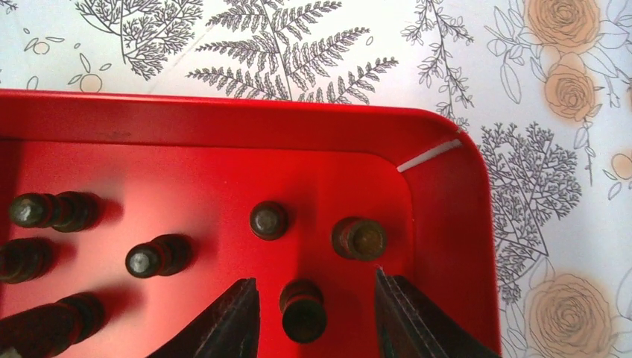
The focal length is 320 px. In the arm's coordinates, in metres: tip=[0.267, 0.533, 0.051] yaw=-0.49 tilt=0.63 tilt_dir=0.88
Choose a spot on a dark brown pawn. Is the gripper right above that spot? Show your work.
Dark brown pawn: at (24, 253)
Where the gripper would land: (315, 285)
Gap right in the picture ~ -0.102 m
Gap up in the picture ~ 0.011 m
Picture right, in the arm's axes = (cos(yaw), sin(yaw)) = (cos(-0.49), sin(-0.49)) = (0.882, -0.471)
Picture up, in the arm's axes = (-sin(yaw), cos(yaw)) = (0.471, 0.882)
Move = gap right * picture right + gap up * picture up = -0.102 * (0.882, -0.471) + 0.011 * (0.471, 0.882) = (-0.085, 0.058) m
Target = tip + move = (0.267, 0.533) + (-0.085, 0.058) = (0.182, 0.591) m
Distance to move = sqrt((-0.085)**2 + 0.058**2) = 0.103 m
Lined up (within 0.02 m)? 0.103 >= 0.02, so no
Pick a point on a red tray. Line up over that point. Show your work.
Red tray: at (182, 159)
Where the gripper would land: (315, 285)
Gap right in the picture ~ -0.054 m
Gap up in the picture ~ 0.048 m
Picture right, in the arm's axes = (cos(yaw), sin(yaw)) = (cos(-0.49), sin(-0.49)) = (0.882, -0.471)
Picture up, in the arm's axes = (-sin(yaw), cos(yaw)) = (0.471, 0.882)
Move = gap right * picture right + gap up * picture up = -0.054 * (0.882, -0.471) + 0.048 * (0.471, 0.882) = (-0.025, 0.068) m
Target = tip + move = (0.267, 0.533) + (-0.025, 0.068) = (0.242, 0.601) m
Distance to move = sqrt((-0.025)**2 + 0.068**2) = 0.072 m
Lined up to begin with (within 0.02 m)? 0.072 >= 0.02, so no
